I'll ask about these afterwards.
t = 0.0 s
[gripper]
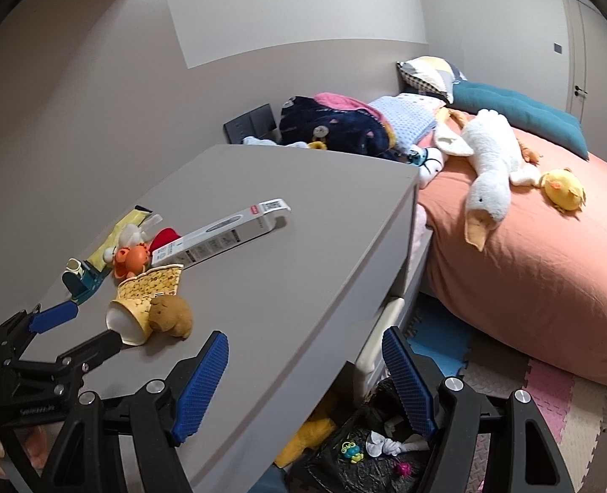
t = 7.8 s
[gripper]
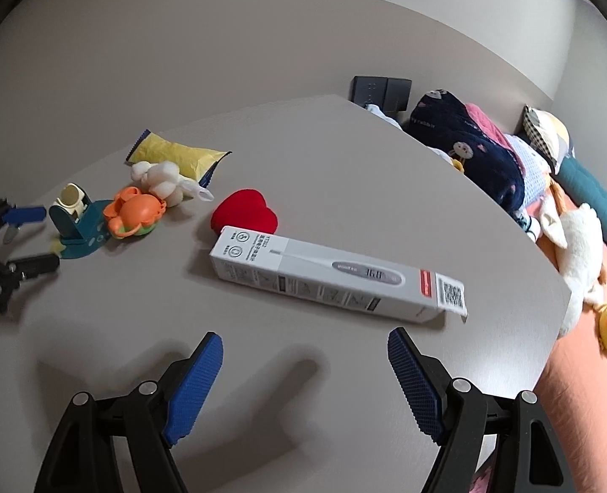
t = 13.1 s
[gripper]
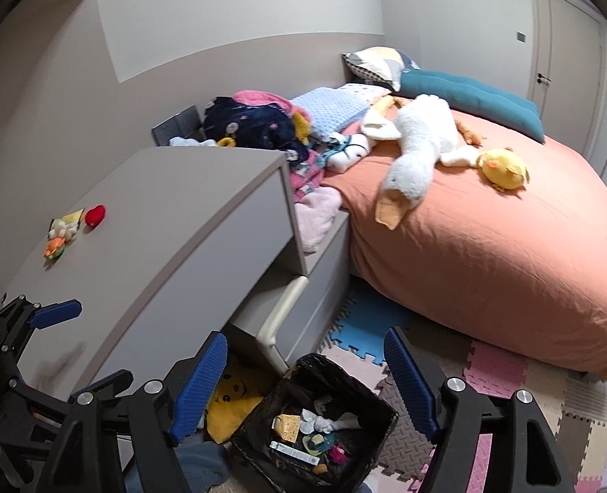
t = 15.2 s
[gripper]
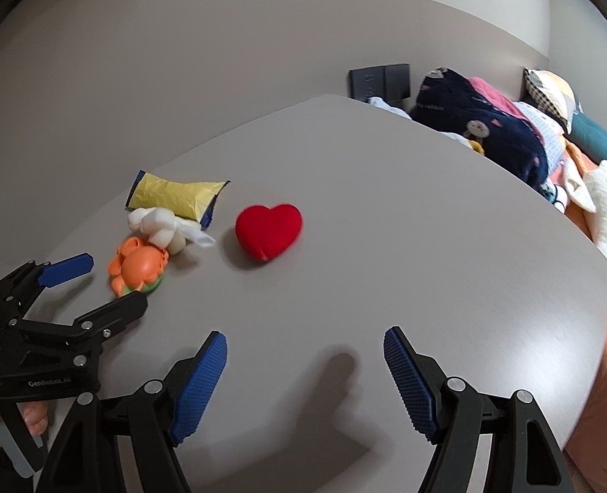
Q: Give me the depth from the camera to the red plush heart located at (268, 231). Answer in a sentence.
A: The camera is 6.7 inches from the red plush heart located at (268, 231).
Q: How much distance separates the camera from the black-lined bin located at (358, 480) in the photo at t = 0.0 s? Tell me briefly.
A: Around 21.0 inches.
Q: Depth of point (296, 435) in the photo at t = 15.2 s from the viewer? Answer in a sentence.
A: I'd say 4.2 inches.
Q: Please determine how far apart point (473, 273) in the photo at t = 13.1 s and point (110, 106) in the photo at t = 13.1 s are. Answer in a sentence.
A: That's roughly 43.8 inches.
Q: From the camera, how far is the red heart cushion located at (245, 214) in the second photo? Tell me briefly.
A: About 7.0 inches.
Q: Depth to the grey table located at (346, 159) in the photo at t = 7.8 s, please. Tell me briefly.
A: Roughly 10.7 inches.
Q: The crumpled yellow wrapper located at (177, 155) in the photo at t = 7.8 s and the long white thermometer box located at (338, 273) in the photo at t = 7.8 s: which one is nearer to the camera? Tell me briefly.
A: Going with the long white thermometer box.
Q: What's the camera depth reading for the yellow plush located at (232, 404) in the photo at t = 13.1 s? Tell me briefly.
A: About 28.0 inches from the camera.
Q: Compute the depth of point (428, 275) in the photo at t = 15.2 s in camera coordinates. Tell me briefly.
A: 6.1 inches, roughly.
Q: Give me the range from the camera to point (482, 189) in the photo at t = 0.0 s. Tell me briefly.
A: 23.2 inches or so.
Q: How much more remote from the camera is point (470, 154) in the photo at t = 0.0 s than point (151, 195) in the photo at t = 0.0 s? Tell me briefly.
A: About 11.6 inches.
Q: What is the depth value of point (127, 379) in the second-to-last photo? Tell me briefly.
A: Depth: 5.3 inches.
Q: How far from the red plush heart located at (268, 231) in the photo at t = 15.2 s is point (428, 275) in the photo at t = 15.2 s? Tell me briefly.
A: Close to 4.3 inches.
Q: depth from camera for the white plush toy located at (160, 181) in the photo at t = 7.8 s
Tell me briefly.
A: Around 7.4 inches.
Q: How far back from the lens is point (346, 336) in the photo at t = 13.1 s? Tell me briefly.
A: Estimated at 36.8 inches.
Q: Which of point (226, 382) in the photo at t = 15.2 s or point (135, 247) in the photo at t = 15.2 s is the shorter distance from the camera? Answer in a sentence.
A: Point (226, 382) in the photo at t = 15.2 s is in front.
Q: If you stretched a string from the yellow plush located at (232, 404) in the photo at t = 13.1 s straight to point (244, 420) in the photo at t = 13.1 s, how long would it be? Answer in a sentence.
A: I get 6.8 inches.
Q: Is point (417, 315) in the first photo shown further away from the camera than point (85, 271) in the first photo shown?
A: yes
